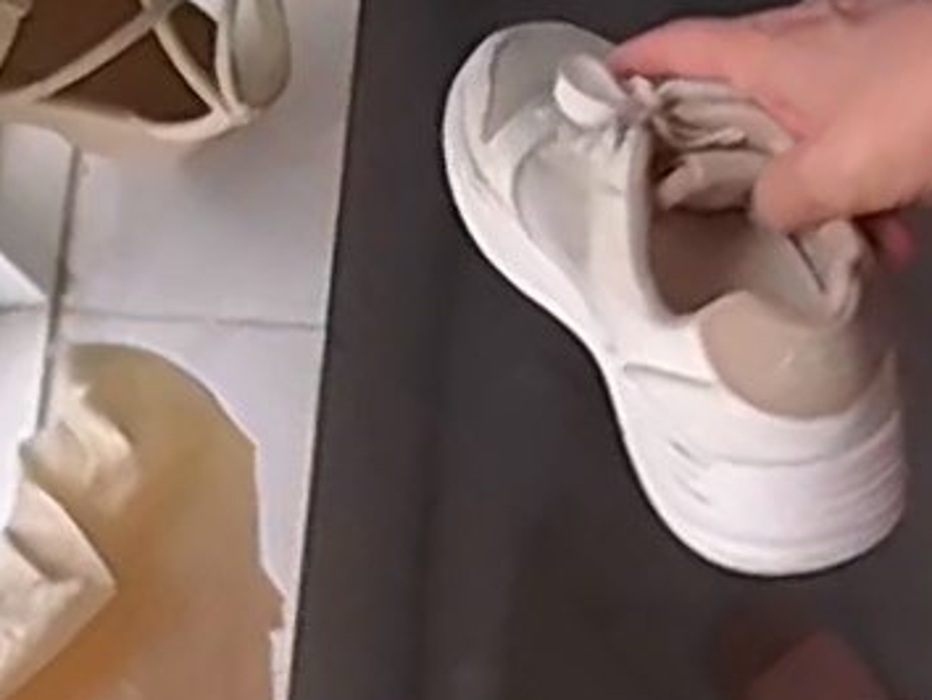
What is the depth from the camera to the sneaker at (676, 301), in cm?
52.5
